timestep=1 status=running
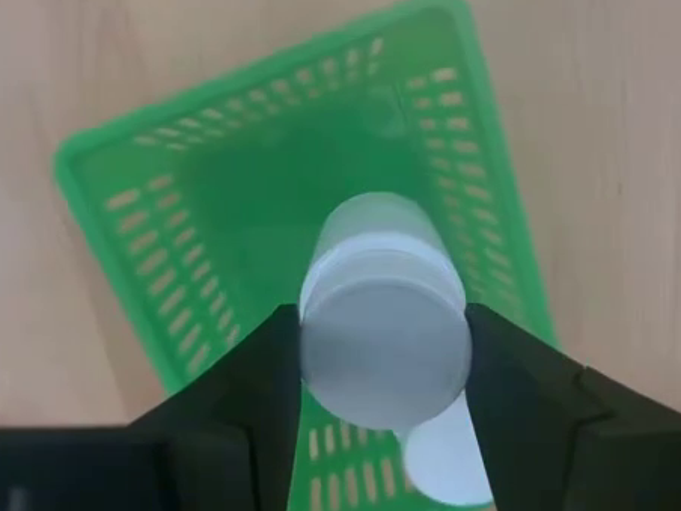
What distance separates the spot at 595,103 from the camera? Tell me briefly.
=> The depth of the spot at 595,103 is 17.8 cm.
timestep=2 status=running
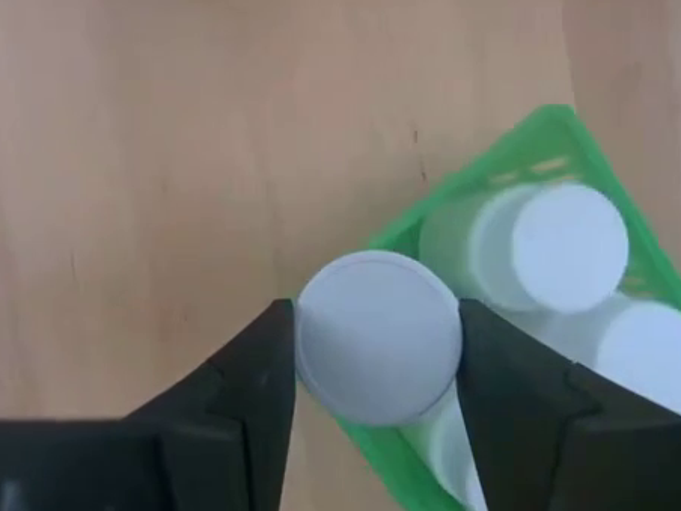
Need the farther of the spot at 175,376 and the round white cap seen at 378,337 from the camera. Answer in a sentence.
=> Of the spot at 175,376 and the round white cap seen at 378,337, the one sitting further away is the spot at 175,376.
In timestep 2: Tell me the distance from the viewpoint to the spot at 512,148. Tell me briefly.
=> The depth of the spot at 512,148 is 21.2 cm.
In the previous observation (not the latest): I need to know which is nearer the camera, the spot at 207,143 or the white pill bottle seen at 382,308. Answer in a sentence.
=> Weighing the spot at 207,143 against the white pill bottle seen at 382,308 for camera distance, the nearer is the white pill bottle seen at 382,308.
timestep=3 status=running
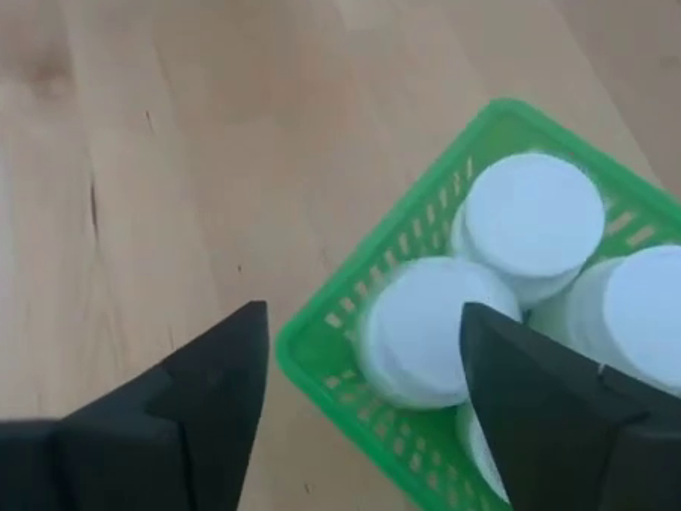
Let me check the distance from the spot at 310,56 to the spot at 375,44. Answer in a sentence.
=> Measured point to point, the spot at 310,56 and the spot at 375,44 are 3.3 cm apart.
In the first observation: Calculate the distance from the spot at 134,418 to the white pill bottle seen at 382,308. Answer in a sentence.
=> Measured point to point, the spot at 134,418 and the white pill bottle seen at 382,308 are 16.9 cm apart.
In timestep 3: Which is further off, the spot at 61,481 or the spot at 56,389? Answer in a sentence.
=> Of the two, the spot at 61,481 and the spot at 56,389, the farther is the spot at 56,389.
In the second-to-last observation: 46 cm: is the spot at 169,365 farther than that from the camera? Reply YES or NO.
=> NO
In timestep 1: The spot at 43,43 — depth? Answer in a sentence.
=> The distance from the camera to the spot at 43,43 is 16.9 cm.
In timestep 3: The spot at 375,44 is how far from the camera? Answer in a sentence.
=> The z-distance from the camera to the spot at 375,44 is 23.8 cm.
